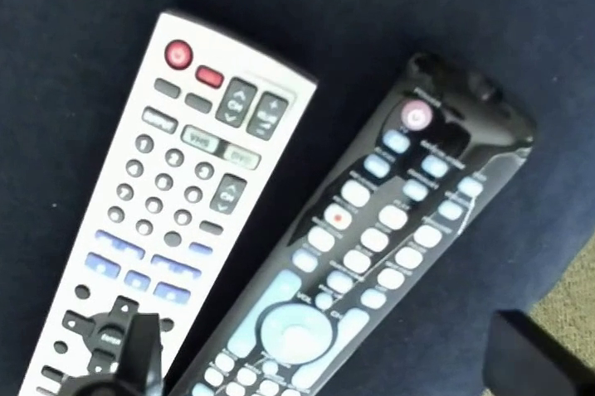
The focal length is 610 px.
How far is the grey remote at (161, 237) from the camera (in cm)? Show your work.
Physical size ≈ 5.1 cm
Endpoints: (87, 207), (224, 263)
Size in the image = sqrt((224 - 87)^2 + (263 - 207)^2) = 148 px
Distance = focal length * physical size / size in the image = 610 * 5.1 / 148 = 21.0 cm
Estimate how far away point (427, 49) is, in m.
0.200
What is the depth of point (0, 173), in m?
0.207
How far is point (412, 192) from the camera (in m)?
0.188
